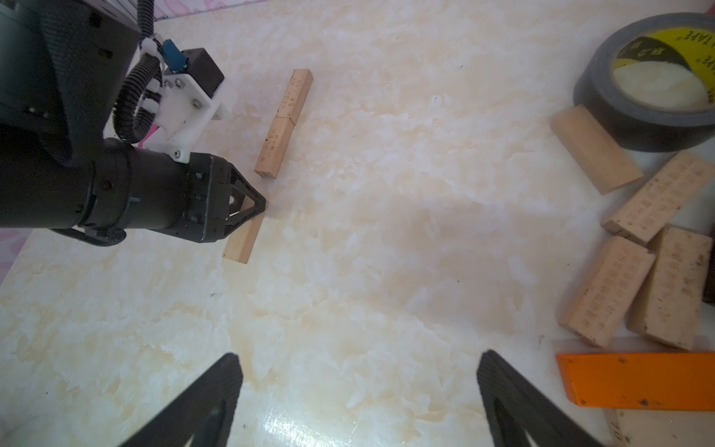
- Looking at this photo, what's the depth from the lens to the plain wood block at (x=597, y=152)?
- 21.0 centimeters
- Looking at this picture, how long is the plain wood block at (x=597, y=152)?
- 7.7 centimeters
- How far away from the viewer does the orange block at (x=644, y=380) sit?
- 16.1 centimeters
